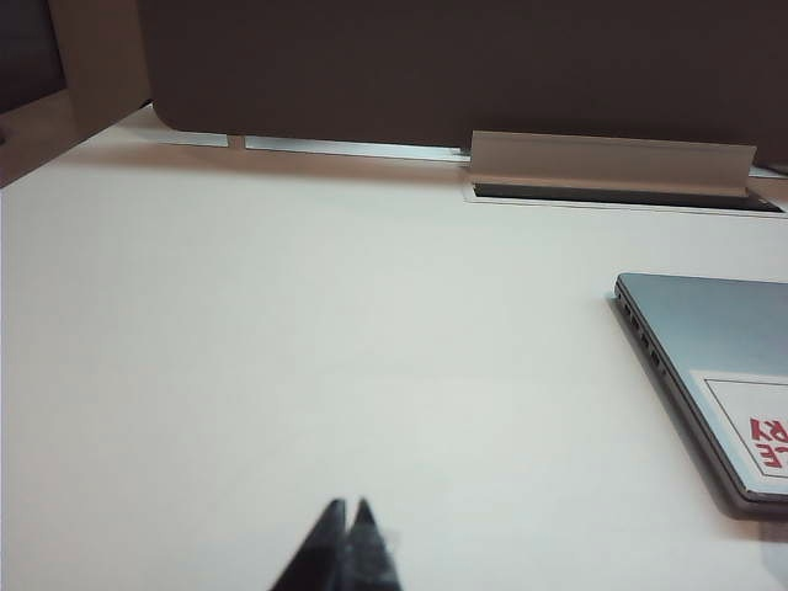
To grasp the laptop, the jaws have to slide right.
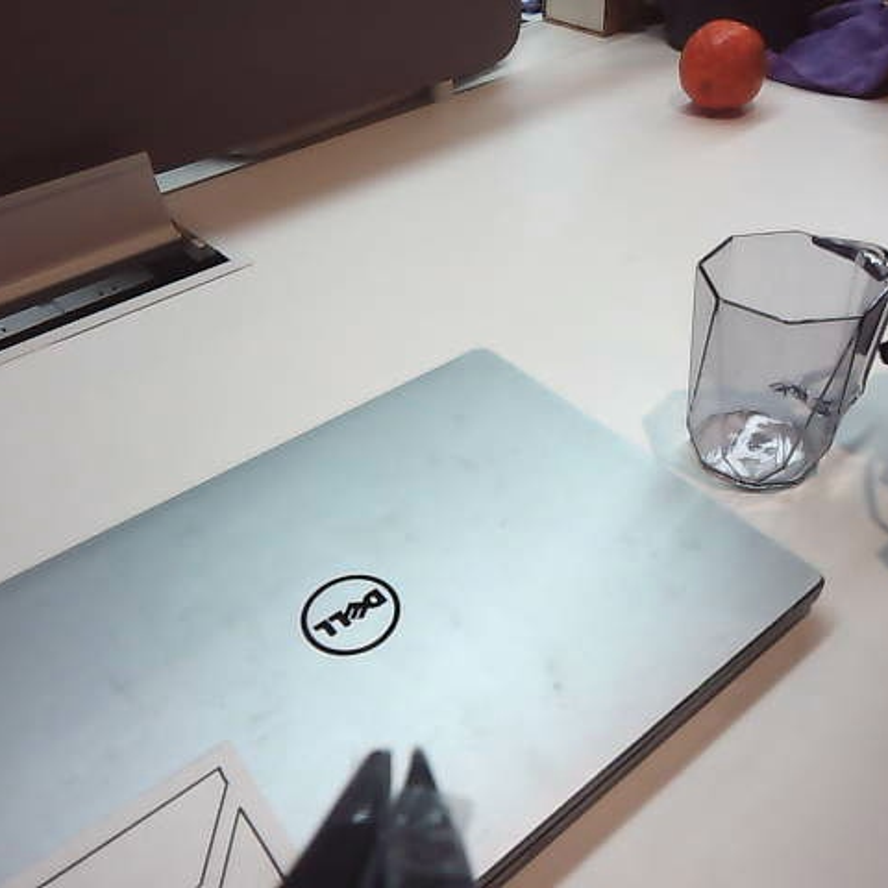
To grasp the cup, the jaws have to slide right.
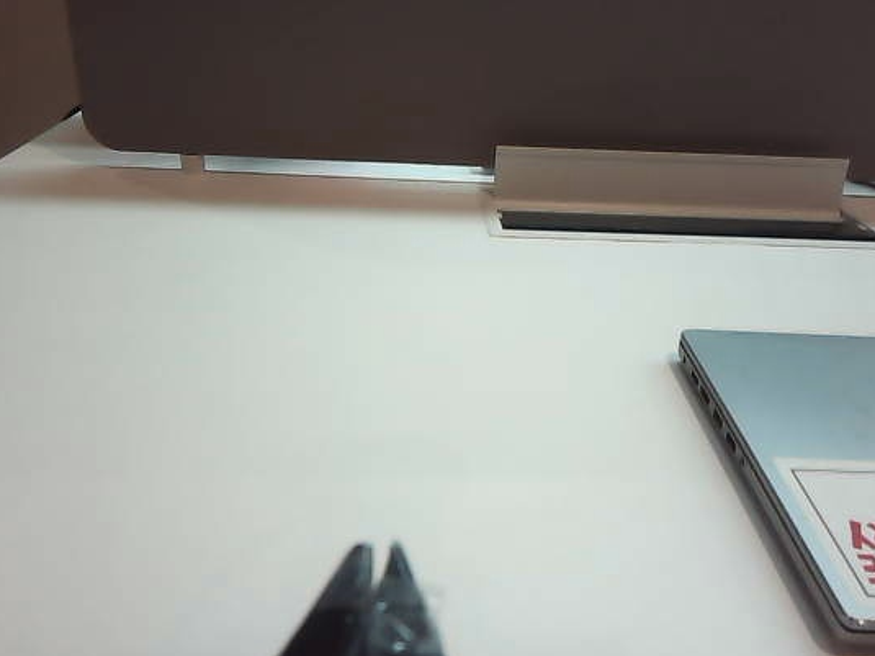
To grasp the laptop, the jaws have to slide right.
